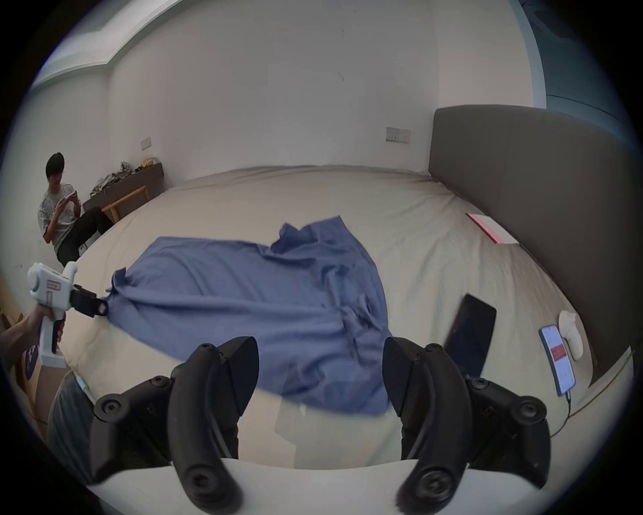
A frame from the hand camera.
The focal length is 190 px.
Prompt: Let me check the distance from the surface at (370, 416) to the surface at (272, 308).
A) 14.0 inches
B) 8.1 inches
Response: B

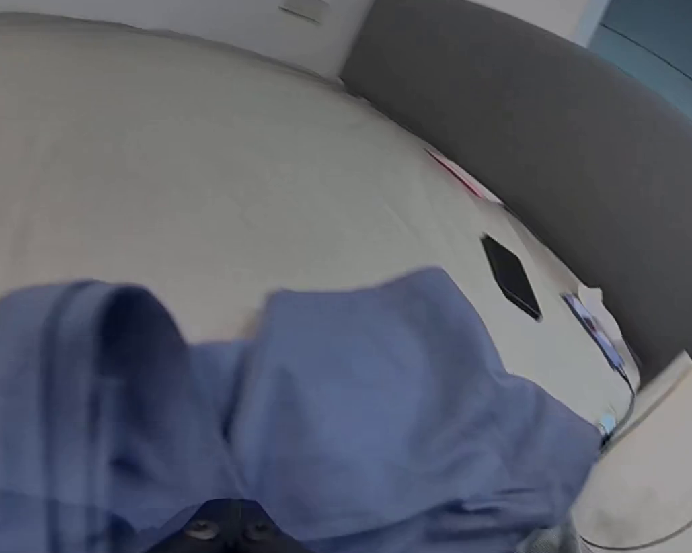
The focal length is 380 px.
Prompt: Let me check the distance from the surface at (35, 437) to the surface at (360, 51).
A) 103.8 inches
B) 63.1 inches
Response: B

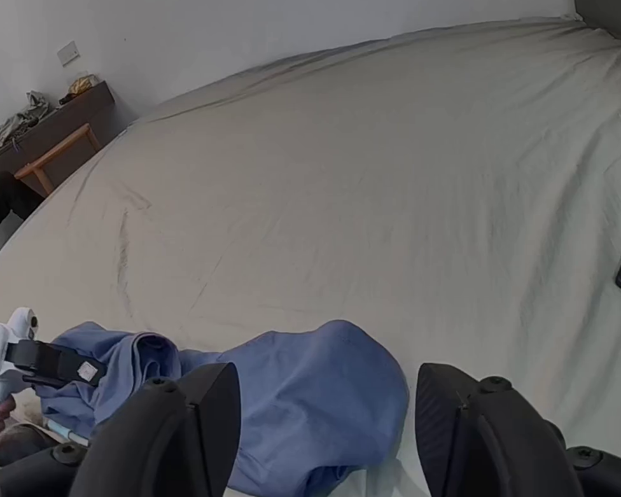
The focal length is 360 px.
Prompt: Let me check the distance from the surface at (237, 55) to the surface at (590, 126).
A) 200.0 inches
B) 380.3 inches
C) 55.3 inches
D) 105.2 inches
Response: C

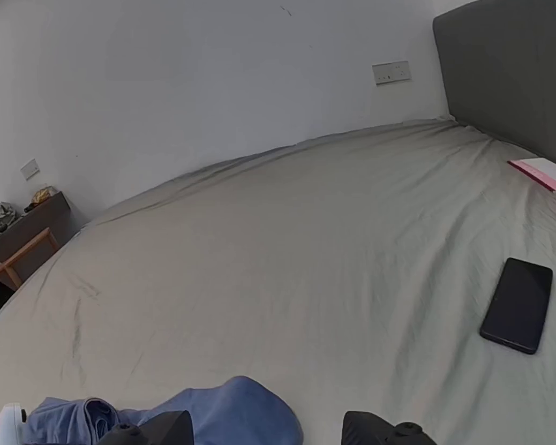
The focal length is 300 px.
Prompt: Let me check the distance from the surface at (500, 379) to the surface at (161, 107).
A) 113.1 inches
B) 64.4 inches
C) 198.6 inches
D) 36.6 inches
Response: B

